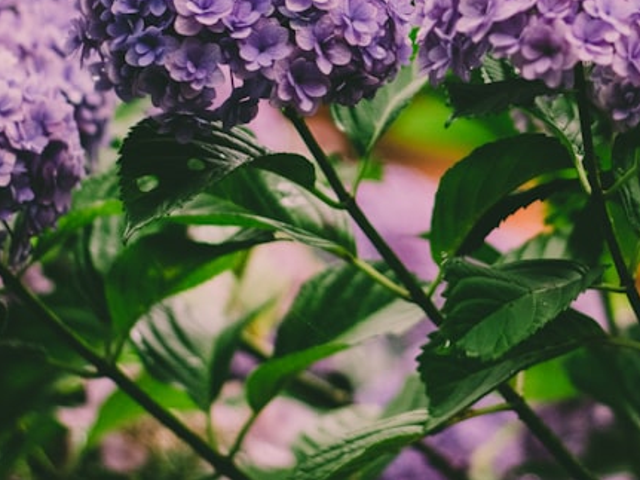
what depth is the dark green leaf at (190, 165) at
Around 906 millimeters.
